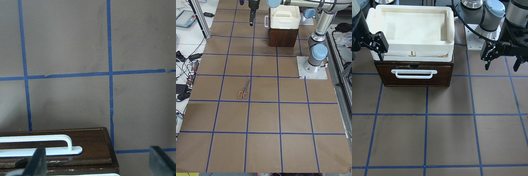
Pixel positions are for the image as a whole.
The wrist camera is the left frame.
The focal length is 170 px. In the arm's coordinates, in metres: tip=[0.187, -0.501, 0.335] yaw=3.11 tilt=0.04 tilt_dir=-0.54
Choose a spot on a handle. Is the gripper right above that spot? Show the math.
Handle: pixel (30, 137)
Where the gripper would land: (92, 99)
Gap right in the picture ≈ -0.124 m
Gap up in the picture ≈ -0.052 m
Picture right, in the arm's axes = (cos(yaw), sin(yaw)) = (cos(3.11), sin(3.11)) = (-1.000, 0.032)
Picture up, in the arm's axes = (-sin(yaw), cos(yaw)) = (-0.032, -1.000)
Move = gap right × picture right + gap up × picture up = -0.124 × (-1.000, 0.032) + (-0.052) × (-0.032, -1.000) = (0.126, 0.048) m
Target = tip + move = (0.187, -0.501) + (0.126, 0.048) = (0.313, -0.453) m
Length of the move = √(0.126² + 0.048²) = 0.135 m
Lined up (within 0.02 m)? 0.135 ≥ 0.02, so no
